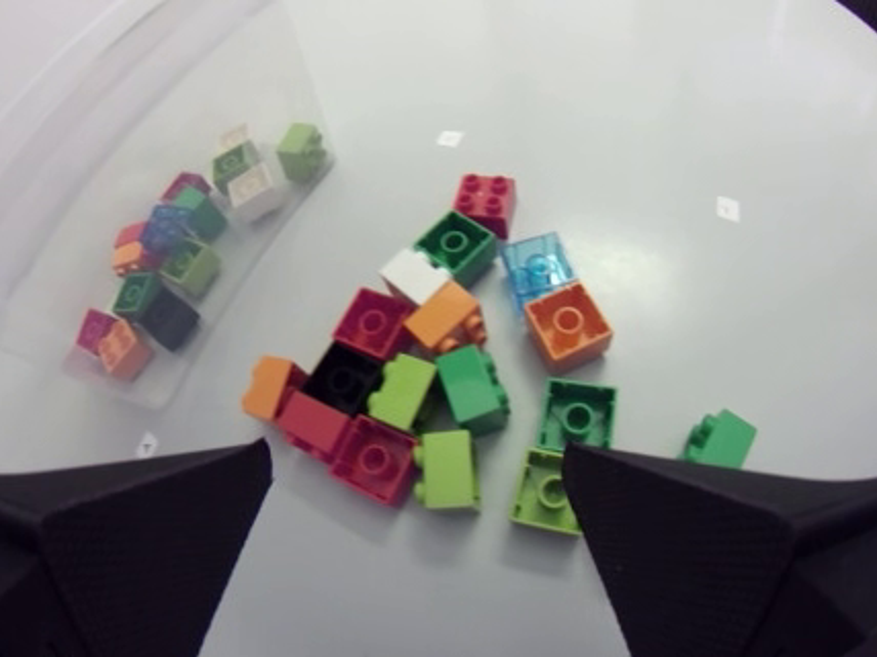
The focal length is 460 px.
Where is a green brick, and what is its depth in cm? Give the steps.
Position in the image: (445, 490)
Endpoints: (446, 432), (446, 508)
Apparent size = 508 - 432 = 76 px
True size ≈ 3.1 cm
Distance from the camera = focal length * true size / apparent size = 460 * 3.1 / 76 = 18.8 cm
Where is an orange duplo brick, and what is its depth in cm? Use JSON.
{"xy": [568, 326], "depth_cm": 21.3}
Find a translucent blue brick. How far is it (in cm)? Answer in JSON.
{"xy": [537, 263], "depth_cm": 22.3}
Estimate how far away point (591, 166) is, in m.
0.270
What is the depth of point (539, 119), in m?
0.300
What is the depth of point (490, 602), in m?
0.177
